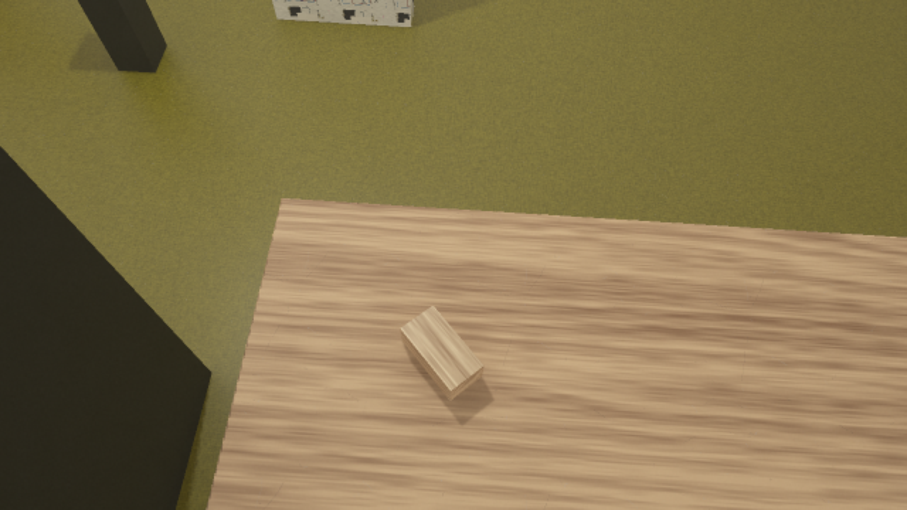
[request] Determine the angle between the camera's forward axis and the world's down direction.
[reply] Roughly 30°
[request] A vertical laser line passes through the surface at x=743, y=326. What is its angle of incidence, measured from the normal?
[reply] Roughly 0°
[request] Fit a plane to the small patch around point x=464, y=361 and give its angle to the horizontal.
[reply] Roughly 0°
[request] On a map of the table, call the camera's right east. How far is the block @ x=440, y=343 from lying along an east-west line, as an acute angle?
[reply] Roughly 51°
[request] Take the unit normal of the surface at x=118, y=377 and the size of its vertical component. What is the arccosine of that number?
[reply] Roughly 90°
